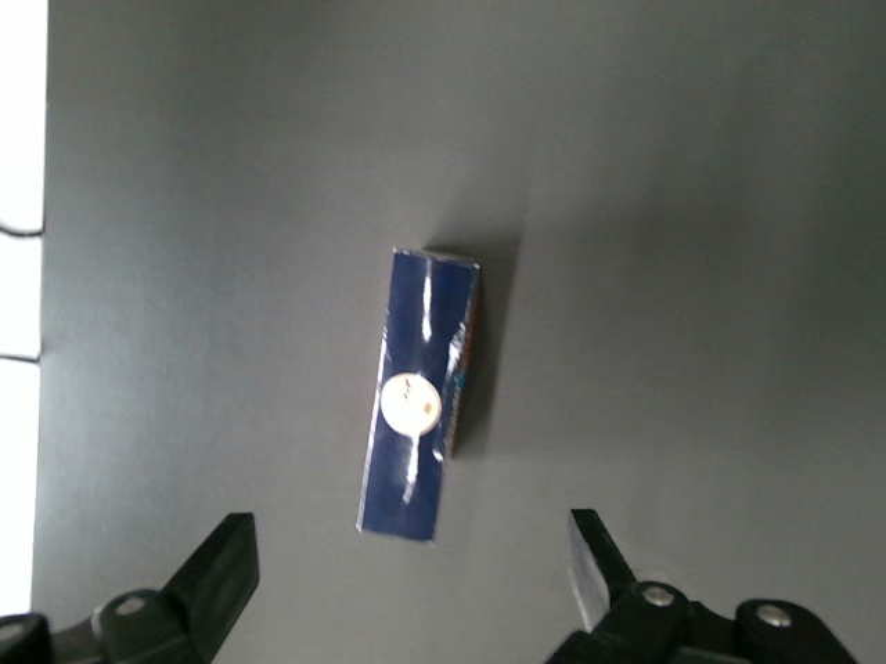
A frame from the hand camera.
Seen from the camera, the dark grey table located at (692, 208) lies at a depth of 36 centimeters.
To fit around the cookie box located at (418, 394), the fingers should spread 4 centimeters.
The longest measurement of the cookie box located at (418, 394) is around 15 centimeters.
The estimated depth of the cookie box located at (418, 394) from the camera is 27 centimeters.
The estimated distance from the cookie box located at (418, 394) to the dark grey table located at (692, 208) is 23 centimeters.
